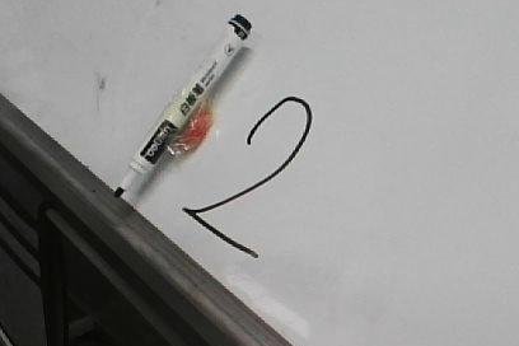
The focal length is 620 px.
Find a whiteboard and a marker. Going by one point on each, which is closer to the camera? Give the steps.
Whiteboard: at (452, 237), depth: about 29.5 cm
Marker: at (177, 112), depth: about 38.8 cm
Comparison: 29.5 < 38.8
Closer to the camera: whiteboard
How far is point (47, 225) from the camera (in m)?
0.638
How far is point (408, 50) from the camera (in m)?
0.341
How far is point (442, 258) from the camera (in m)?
0.294
